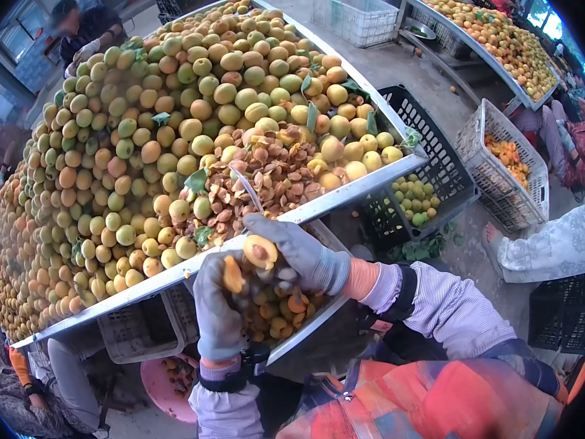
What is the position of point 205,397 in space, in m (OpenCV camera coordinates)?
(-0.114, 0.241, 0.215)

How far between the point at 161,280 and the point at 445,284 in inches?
17.56

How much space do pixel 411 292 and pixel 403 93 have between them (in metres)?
0.741

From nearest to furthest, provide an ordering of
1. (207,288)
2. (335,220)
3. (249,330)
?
1. (207,288)
2. (249,330)
3. (335,220)

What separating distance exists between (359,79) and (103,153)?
0.566 m

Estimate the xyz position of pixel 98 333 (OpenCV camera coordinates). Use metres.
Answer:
(-0.677, 0.405, 0.491)

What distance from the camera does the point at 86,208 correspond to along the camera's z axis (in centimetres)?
34.8

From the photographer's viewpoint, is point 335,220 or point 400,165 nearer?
point 400,165

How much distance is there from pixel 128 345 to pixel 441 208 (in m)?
1.279

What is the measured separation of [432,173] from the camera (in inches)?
29.12

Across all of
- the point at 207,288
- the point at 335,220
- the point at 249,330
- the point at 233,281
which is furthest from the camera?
the point at 335,220

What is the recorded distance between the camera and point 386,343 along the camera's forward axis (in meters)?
0.392

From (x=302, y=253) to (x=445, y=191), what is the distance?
753 mm

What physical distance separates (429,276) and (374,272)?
0.276ft

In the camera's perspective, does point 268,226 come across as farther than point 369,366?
No

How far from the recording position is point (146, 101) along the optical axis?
1.092ft

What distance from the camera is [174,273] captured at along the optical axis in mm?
337

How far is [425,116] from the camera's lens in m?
0.619

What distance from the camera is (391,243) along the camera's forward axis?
0.793 metres

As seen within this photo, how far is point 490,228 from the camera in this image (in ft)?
2.681

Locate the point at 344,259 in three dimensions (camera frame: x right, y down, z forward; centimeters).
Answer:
(6.1, 4.7, 25.9)

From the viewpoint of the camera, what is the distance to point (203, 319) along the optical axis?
22.7 centimetres

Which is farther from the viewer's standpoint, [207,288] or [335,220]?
[335,220]
